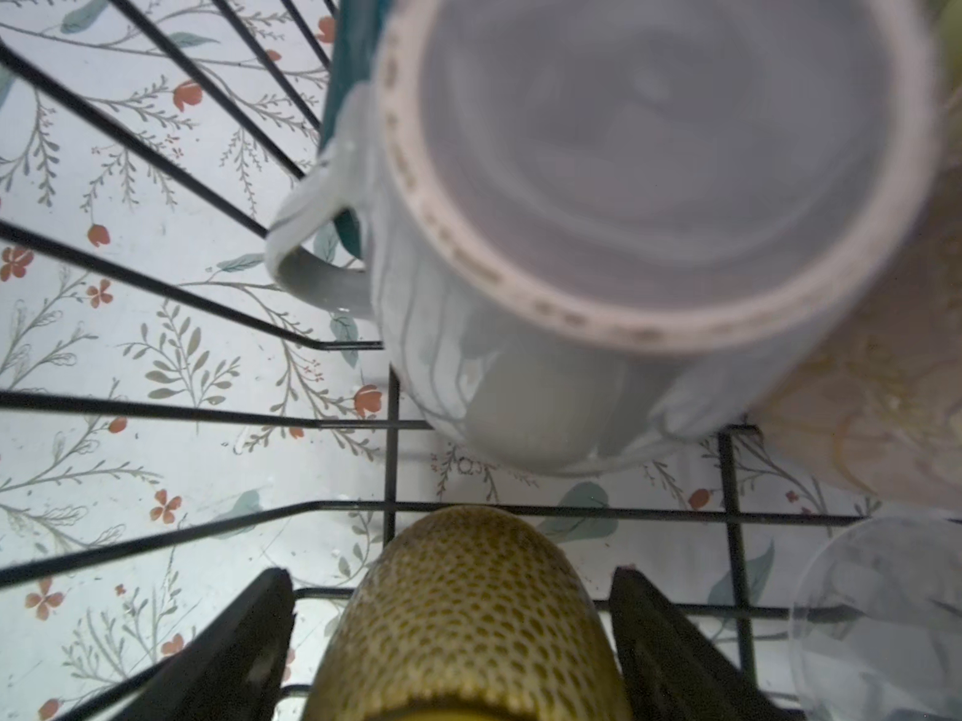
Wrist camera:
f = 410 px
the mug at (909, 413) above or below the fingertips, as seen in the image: Above
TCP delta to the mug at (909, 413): Right by 94 mm, up by 41 mm, forward by 7 mm
